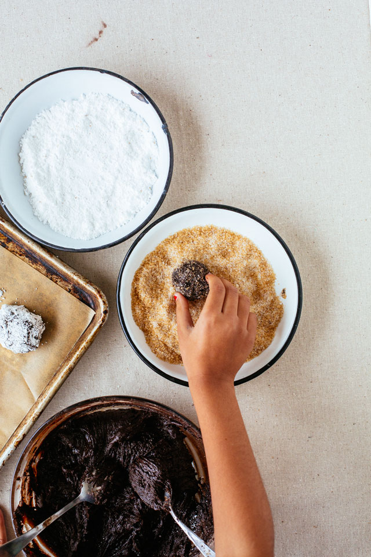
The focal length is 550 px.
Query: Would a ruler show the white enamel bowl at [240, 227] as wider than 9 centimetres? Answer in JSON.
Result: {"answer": true}
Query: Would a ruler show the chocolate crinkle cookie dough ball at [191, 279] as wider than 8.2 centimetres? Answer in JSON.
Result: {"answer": false}
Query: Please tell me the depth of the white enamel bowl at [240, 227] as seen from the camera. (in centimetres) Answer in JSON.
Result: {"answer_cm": 55.3}
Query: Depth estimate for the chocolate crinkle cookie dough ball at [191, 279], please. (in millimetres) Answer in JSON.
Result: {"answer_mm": 517}
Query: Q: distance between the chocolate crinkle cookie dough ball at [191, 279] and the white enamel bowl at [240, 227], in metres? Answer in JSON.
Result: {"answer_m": 0.081}
